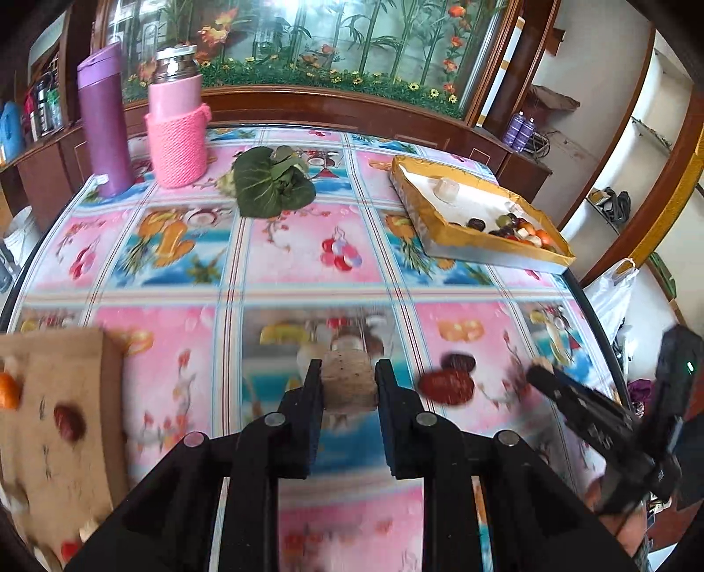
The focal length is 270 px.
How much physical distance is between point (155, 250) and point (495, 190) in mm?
534

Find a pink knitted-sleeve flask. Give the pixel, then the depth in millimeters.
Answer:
[176,128], 217 millimeters

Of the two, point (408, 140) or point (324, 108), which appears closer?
point (324, 108)

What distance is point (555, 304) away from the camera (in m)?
0.304

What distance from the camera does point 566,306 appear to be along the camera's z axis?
311 millimetres

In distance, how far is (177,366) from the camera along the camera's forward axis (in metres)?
0.161

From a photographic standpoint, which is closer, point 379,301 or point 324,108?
point 379,301

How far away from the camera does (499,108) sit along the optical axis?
3.537 ft

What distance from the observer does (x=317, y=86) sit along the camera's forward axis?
0.893 meters

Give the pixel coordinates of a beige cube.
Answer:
(350,390)

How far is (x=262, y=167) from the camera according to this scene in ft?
0.833

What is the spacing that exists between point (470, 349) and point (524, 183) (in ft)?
4.947

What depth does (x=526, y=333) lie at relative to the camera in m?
0.256

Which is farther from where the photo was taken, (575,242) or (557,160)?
(557,160)

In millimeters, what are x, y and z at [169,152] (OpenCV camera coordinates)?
(-219, -173, 238)

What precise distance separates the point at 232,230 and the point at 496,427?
309 millimetres

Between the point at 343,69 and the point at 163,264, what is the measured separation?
1165 mm

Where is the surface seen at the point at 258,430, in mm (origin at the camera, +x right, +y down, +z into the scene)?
(-26, 38, 66)

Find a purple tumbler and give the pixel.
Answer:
[105,119]

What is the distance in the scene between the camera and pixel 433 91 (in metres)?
0.987

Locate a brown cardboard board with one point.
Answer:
(57,418)
